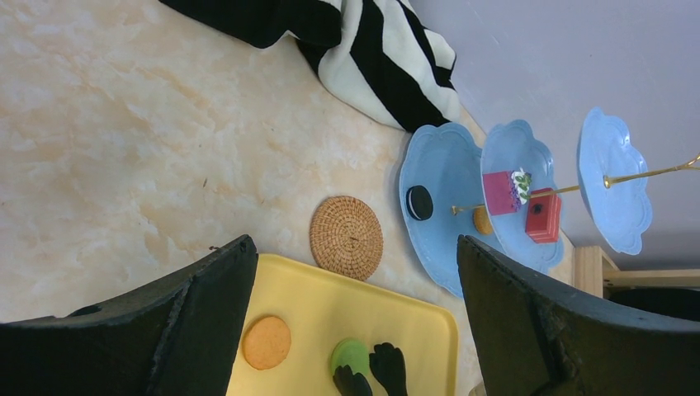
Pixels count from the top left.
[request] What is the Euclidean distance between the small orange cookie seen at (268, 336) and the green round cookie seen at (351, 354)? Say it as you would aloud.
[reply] ten centimetres
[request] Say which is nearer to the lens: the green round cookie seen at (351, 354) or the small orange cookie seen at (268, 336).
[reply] the small orange cookie
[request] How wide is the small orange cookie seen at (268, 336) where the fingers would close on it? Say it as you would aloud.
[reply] four centimetres
